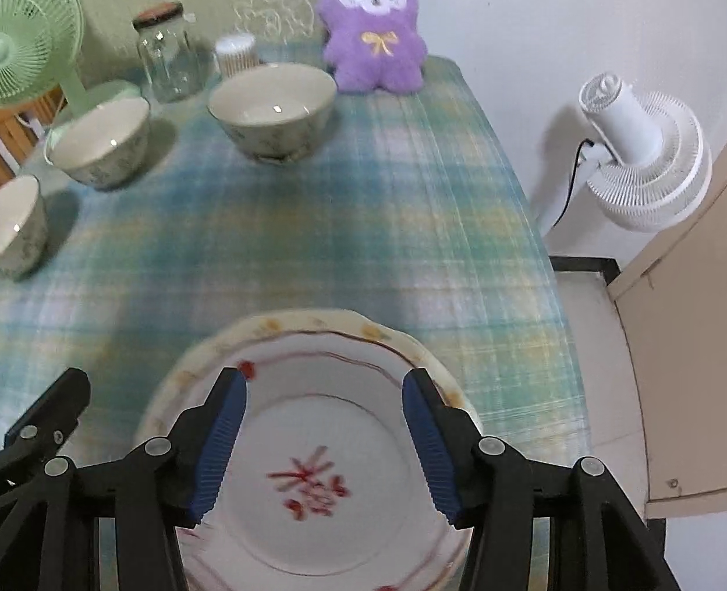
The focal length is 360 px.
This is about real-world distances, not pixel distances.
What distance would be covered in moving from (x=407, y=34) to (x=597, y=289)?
1201mm

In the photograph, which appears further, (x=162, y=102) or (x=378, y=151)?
(x=162, y=102)

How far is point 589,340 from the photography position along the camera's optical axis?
1.07m

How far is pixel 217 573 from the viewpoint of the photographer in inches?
5.49

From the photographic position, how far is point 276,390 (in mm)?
205

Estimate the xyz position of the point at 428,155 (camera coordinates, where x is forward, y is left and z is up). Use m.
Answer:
(0.363, -0.073, 0.149)

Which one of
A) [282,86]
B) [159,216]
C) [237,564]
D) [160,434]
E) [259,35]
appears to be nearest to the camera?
[237,564]

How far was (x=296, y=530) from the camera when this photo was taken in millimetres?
173

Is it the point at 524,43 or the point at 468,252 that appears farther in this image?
the point at 524,43

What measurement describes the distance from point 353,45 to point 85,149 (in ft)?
1.14

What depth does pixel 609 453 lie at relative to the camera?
88.5 centimetres

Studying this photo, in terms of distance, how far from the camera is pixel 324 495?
18.6 cm

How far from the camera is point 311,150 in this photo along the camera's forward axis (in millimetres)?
356

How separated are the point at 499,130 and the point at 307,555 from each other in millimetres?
757

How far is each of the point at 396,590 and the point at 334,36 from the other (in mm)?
543

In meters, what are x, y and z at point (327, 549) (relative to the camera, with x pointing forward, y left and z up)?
(0.168, 0.016, -0.146)

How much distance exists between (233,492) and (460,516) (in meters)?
0.17

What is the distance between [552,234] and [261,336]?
1.06 metres

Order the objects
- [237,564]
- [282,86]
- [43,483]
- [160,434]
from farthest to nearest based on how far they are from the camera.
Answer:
1. [282,86]
2. [160,434]
3. [237,564]
4. [43,483]

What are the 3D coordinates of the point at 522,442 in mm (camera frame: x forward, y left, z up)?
(231, -120, -108)

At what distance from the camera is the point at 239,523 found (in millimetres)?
171

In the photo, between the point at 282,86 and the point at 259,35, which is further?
the point at 259,35

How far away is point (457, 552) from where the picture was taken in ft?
0.49
